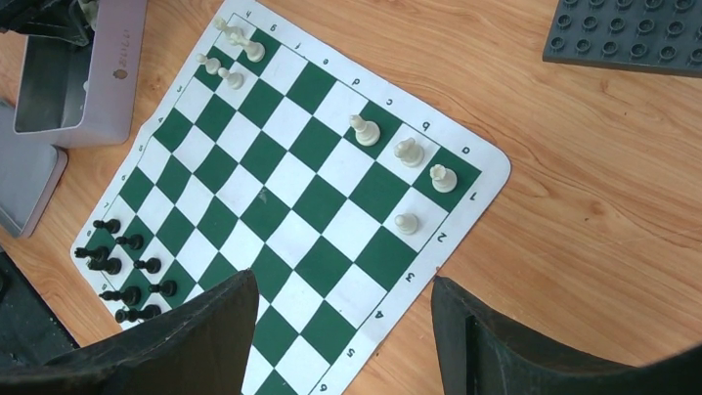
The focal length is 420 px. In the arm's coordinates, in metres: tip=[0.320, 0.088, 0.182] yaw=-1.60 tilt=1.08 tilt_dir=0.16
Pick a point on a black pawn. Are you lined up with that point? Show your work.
Black pawn: pixel (111, 225)
Going straight down, the gripper lands at: (433, 294)
Gap right in the image ≈ -0.328 m
Gap up in the image ≈ 0.076 m
Image right, in the arm's axes = (cos(yaw), sin(yaw)) = (cos(-1.60), sin(-1.60)) = (-0.029, -1.000)
Image up, in the arm's axes = (-sin(yaw), cos(yaw)) = (1.000, -0.029)
Move = gap right × image right + gap up × image up = -0.328 × (-0.029, -1.000) + 0.076 × (1.000, -0.029) = (0.086, 0.326) m
New position = tip + move = (0.320, 0.088) + (0.086, 0.326) = (0.406, 0.414) m
Distance to move = √(0.086² + 0.326²) = 0.337 m
Lined up (within 0.02 m)? 0.337 ≥ 0.02, so no
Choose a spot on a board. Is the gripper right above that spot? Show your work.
Board: pixel (249, 186)
Going straight down, the gripper lands at: (433, 294)
Gap right in the image ≈ -0.161 m
Gap up in the image ≈ 0.099 m
Image right, in the arm's axes = (cos(yaw), sin(yaw)) = (cos(-1.60), sin(-1.60)) = (-0.029, -1.000)
Image up, in the arm's axes = (-sin(yaw), cos(yaw)) = (1.000, -0.029)
Move = gap right × image right + gap up × image up = -0.161 × (-0.029, -1.000) + 0.099 × (1.000, -0.029) = (0.104, 0.158) m
New position = tip + move = (0.320, 0.088) + (0.104, 0.158) = (0.424, 0.246) m
Distance to move = √(0.104² + 0.158²) = 0.189 m
Lined up (within 0.02 m)? 0.189 ≥ 0.02, so no
